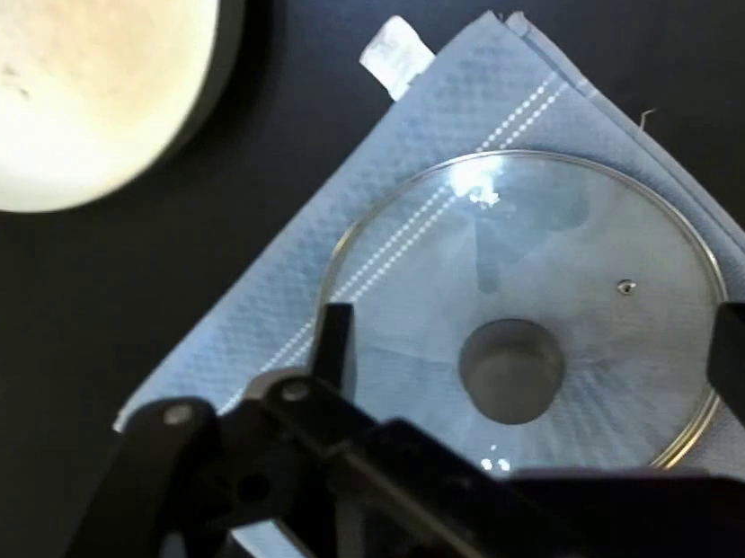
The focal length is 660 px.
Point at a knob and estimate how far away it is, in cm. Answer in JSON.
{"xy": [511, 372], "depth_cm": 40.4}
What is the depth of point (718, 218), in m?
0.389
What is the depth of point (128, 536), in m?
0.083
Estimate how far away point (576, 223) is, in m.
0.402
